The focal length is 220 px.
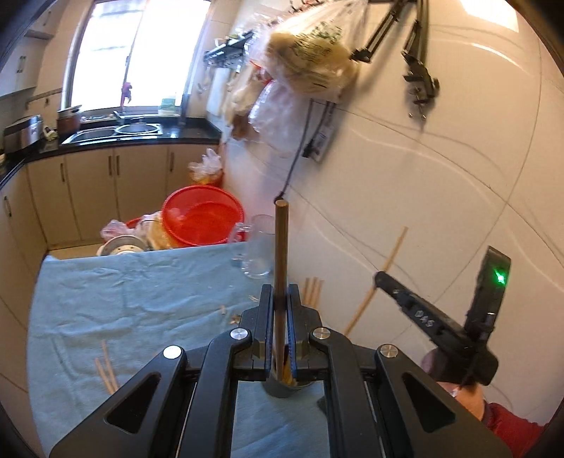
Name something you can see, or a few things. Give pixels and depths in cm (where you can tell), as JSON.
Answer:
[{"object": "darker brown chopstick", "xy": [282, 246], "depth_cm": 10.1}, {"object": "red basin", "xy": [203, 218], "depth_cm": 92.8}, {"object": "white tiled wall", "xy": [458, 183], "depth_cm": 29.2}, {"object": "blue cloth", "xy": [134, 292], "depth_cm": 39.6}, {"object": "clear glass mug", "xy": [258, 246]}]

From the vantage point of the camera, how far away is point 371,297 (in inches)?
19.54

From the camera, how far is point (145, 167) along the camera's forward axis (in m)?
1.125

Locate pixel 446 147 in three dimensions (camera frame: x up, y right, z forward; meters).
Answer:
(0.168, 0.317, 0.298)

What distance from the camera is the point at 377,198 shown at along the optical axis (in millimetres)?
460

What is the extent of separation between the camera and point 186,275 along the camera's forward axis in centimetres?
48.9

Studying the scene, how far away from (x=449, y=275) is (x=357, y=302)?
0.263 meters

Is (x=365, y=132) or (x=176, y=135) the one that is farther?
(x=176, y=135)

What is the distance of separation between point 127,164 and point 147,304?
109.8cm

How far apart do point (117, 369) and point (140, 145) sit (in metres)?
1.229

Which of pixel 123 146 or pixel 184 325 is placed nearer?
pixel 184 325

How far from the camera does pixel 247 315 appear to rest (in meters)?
0.092

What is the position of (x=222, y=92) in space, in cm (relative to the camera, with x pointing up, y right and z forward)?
(95.1, -38.7, 117.5)

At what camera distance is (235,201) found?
2.957 feet

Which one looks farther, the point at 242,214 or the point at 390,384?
the point at 242,214

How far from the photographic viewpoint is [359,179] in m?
0.494

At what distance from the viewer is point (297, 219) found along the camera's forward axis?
71.5cm

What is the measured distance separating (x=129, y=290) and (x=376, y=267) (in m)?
0.580
